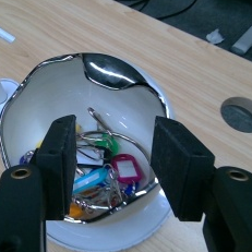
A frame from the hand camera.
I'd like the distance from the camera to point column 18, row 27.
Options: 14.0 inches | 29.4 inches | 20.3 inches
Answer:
14.0 inches
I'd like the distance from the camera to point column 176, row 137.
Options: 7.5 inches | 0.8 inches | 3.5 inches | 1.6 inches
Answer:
3.5 inches
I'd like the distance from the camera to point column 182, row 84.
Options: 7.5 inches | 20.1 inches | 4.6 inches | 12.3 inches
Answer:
12.3 inches
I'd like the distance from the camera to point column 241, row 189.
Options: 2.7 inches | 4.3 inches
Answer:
2.7 inches
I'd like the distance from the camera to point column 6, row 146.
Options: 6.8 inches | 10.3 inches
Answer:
6.8 inches
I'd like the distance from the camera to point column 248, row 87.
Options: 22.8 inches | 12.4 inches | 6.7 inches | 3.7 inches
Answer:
12.4 inches
